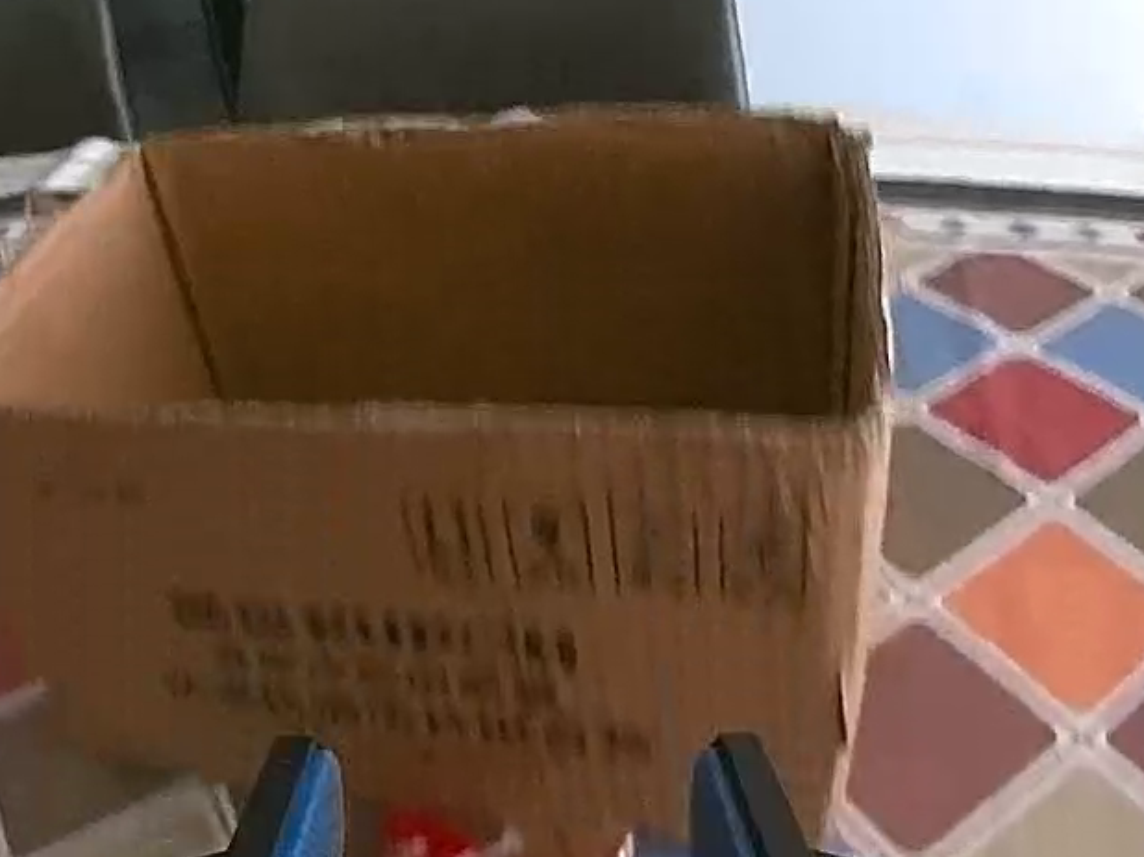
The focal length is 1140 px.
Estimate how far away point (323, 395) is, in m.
0.406
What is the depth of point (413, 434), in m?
0.216
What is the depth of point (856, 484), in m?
0.203
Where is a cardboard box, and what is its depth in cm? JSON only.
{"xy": [482, 458], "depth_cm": 21.6}
